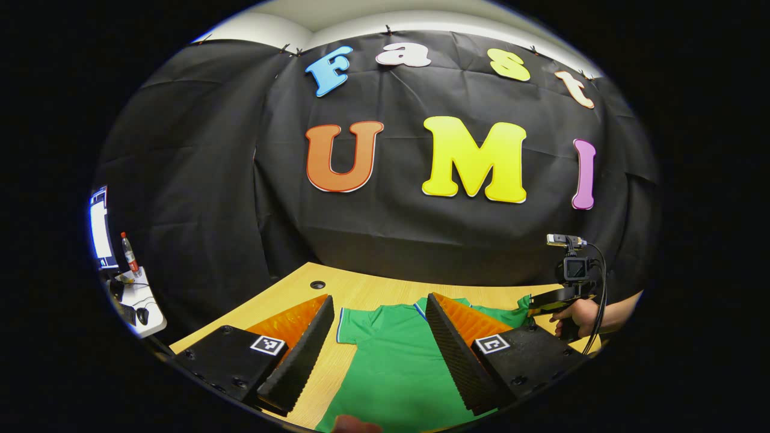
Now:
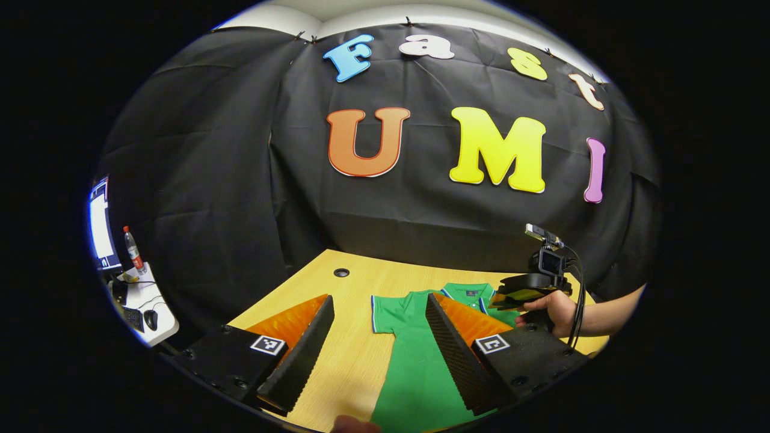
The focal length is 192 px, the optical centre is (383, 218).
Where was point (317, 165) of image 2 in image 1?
[297, 180]
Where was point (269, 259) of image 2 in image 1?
[255, 270]
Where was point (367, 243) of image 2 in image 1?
[344, 257]
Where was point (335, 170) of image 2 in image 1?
[313, 186]
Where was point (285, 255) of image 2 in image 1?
[269, 267]
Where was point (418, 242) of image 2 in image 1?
[393, 255]
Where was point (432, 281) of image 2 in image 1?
[407, 295]
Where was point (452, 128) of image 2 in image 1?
[425, 140]
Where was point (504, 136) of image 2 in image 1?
[480, 144]
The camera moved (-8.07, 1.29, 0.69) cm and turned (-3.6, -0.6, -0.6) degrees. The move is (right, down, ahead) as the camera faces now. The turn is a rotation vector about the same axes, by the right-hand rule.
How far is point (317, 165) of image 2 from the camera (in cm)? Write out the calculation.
Match in image 1: (297, 180)
Lens distortion: too large to triangulate
Depth ≈ 68.9 cm
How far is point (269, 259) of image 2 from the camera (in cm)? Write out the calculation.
Match in image 1: (255, 270)
Lens distortion: too large to triangulate
Depth ≈ 71.4 cm
